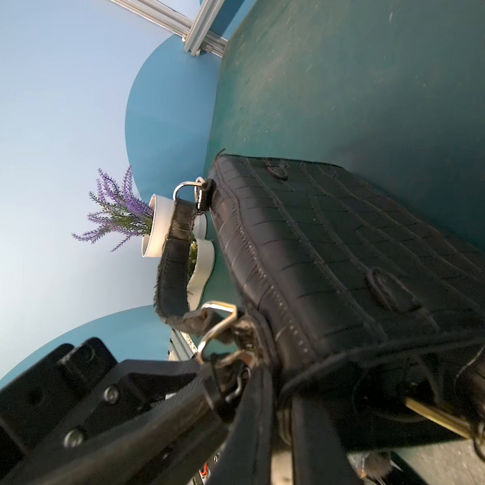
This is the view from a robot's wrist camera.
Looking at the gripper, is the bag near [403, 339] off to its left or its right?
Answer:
Going by the photo, right.
